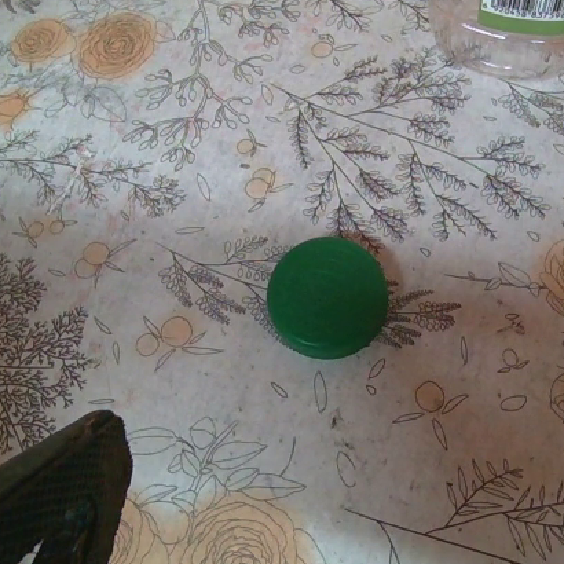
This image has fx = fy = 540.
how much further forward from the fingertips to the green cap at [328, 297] ~3 inches
